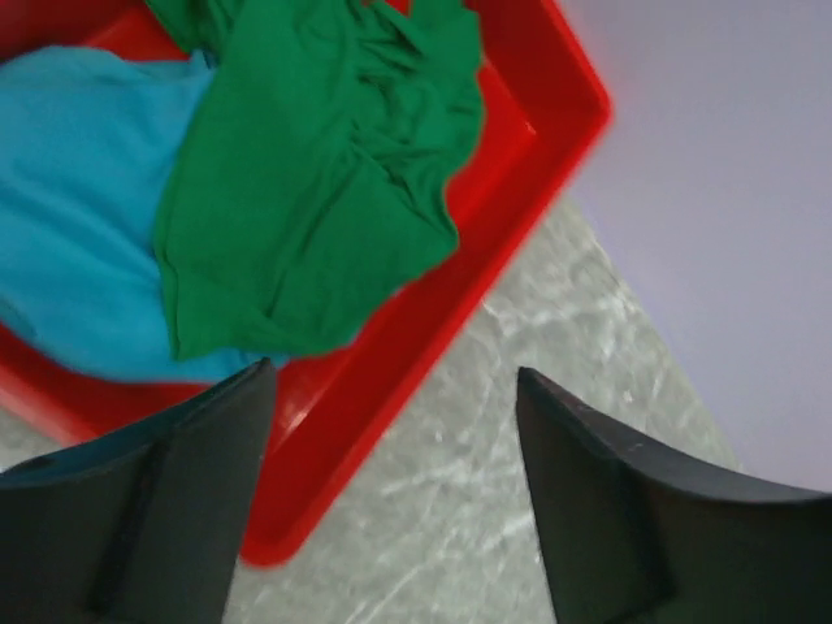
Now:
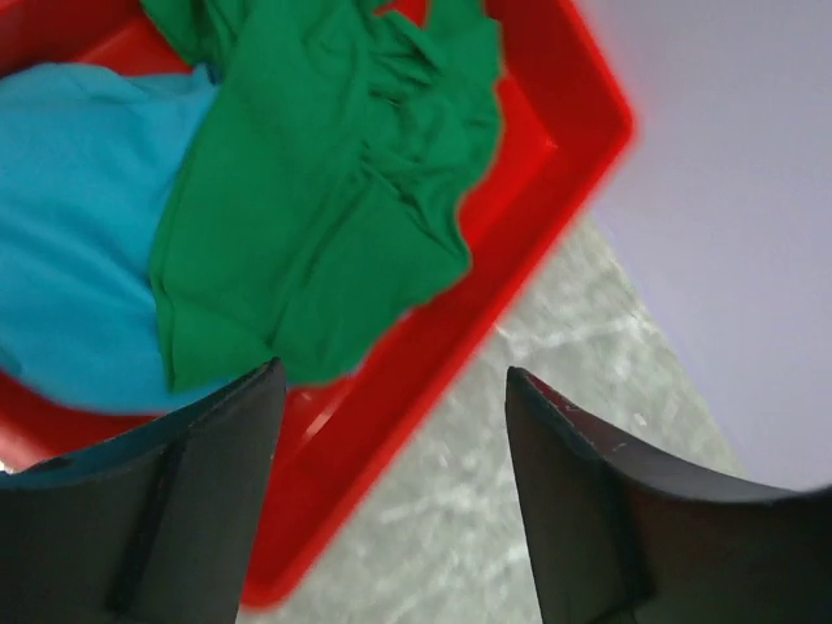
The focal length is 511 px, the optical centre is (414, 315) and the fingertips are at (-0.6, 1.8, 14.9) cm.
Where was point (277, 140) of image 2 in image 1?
[271, 120]
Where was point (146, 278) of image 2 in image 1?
[150, 250]
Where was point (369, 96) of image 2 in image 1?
[358, 81]
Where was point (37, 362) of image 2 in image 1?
[49, 327]
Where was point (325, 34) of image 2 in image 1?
[315, 20]
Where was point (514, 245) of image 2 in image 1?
[498, 222]
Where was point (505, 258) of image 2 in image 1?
[490, 234]
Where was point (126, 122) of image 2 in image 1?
[128, 102]
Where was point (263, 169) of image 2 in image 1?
[258, 148]
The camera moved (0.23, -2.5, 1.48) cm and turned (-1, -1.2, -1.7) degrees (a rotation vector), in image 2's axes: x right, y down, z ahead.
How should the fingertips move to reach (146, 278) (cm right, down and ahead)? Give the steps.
Match in image 1: (150, 250)
Lens distortion: small
Without the rotation = (150, 250) rotated by (1, 1.2, 1.7) degrees = (165, 234)
Disparity in y = 234 − 278 = -44 px
Pixels from centre = 234 − 315 = -81 px
Depth = (focal length × move down − pixels from centre × move ahead) ÷ disparity = (511 × (-2.5) − (-81) × 1.48) ÷ (-44) = (-1277.5 − (-119.88)) ÷ (-44) = -1157.62 ÷ (-44) = 26.3 cm
Right of the camera ≈ -13.9 cm
Down from the camera ≈ -1.9 cm
Offset = (right, down, depth) − fingertips = (-13.9, -1.9, 26.3) − (-0.6, 1.8, 14.9) = (-13.3, -3.7, 11.4) cm
Between the fingers? no
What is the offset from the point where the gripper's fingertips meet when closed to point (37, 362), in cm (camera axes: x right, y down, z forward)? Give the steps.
Match in image 1: (49, 327)
Lens distortion: small
Without the rotation = (49, 327) rotated by (1, 1.2, 1.7) degrees = (65, 307)
Disparity in y = 307 − 362 = -55 px
Pixels from centre = 307 − 315 = -8 px
Depth = (focal length × move down − pixels from centre × move ahead) ÷ disparity = (511 × (-2.5) − (-8) × 1.48) ÷ (-55) = (-1277.5 − (-11.84)) ÷ (-55) = -1265.66 ÷ (-55) = 23.0 cm
Right of the camera ≈ -17.2 cm
Down from the camera ≈ 2.1 cm
Offset = (right, down, depth) − fingertips = (-17.2, 2.1, 23.0) − (-0.6, 1.8, 14.9) = (-16.6, 0.3, 8.1) cm
Between the fingers? no
